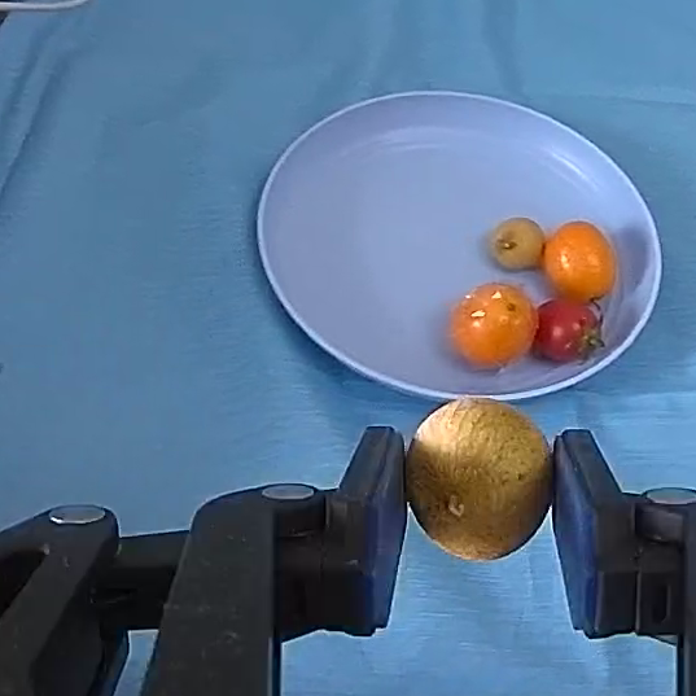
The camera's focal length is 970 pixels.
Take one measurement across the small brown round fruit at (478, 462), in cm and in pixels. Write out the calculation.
Actual span ≈ 2.4 cm
Endpoints: (478, 398), (478, 560)
Span in pixels = 560 − 398 = 162 px
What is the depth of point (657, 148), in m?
0.55
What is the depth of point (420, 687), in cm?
33.1
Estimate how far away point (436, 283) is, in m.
0.46
